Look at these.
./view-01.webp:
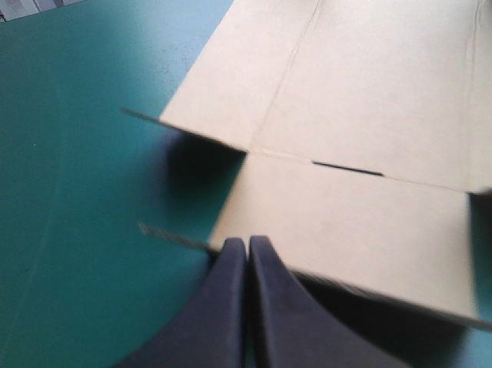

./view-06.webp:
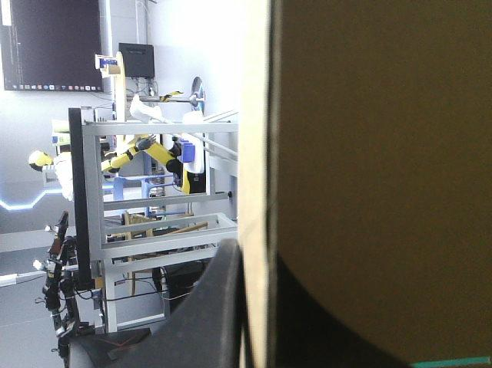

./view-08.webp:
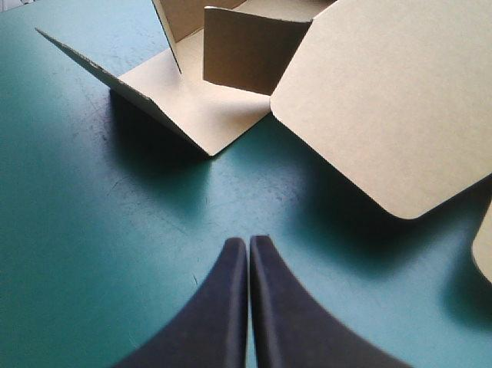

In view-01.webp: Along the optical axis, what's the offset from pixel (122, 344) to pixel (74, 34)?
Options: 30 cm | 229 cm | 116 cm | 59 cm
30 cm
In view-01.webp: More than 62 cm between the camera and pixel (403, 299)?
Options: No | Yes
No
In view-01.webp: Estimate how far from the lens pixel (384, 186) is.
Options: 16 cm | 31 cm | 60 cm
31 cm
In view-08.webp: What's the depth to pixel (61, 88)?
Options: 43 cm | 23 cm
43 cm
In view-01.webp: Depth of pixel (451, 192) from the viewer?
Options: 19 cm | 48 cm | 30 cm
30 cm
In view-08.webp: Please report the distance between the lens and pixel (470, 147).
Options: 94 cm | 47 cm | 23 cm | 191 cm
23 cm
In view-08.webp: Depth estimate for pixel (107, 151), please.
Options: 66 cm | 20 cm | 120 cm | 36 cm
36 cm
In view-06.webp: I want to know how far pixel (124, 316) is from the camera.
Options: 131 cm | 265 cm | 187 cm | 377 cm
265 cm
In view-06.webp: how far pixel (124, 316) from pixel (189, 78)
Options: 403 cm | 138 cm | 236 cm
236 cm
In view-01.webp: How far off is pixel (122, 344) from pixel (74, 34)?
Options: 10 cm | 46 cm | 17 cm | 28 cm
46 cm
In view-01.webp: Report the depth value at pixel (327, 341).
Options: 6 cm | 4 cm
6 cm
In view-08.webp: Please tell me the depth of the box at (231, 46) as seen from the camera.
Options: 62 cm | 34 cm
34 cm
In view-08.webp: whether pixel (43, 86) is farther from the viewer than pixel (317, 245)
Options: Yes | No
Yes
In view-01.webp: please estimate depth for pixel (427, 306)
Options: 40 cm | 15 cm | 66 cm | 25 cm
25 cm
